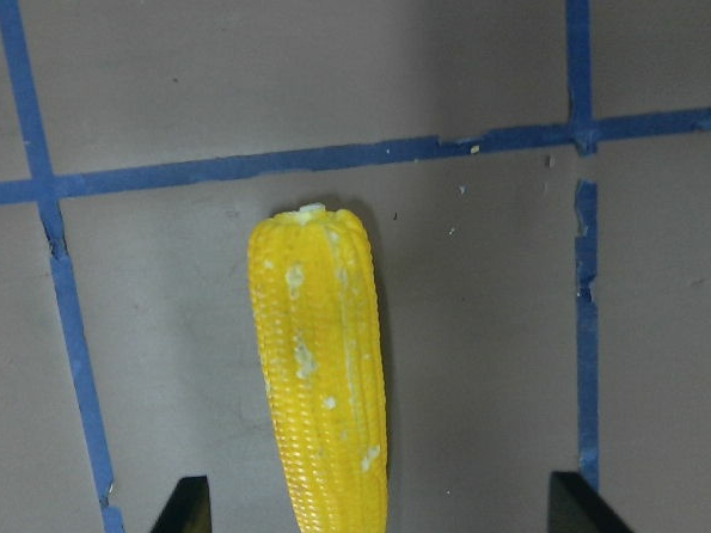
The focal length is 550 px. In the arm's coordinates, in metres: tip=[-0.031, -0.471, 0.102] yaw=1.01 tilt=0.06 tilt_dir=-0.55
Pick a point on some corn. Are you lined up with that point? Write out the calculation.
Corn: at (311, 271)
Spot straight below the gripper: (363, 405)
Error right in the picture ≈ -0.019 m
Error up in the picture ≈ 0.055 m
Picture right, in the arm's axes = (cos(yaw), sin(yaw)) = (cos(1.01), sin(1.01)) = (0.532, 0.847)
Picture up, in the arm's axes = (-sin(yaw), cos(yaw)) = (-0.847, 0.532)
Move = error right × picture right + error up × picture up = -0.019 × (0.532, 0.847) + 0.055 × (-0.847, 0.532) = (-0.057, 0.013) m
New position = tip + move = (-0.031, -0.471) + (-0.057, 0.013) = (-0.088, -0.458) m
Distance to move = √((-0.057)² + 0.013²) = 0.058 m
Lined up (within 0.02 m)? 0.058 ≥ 0.02, so no
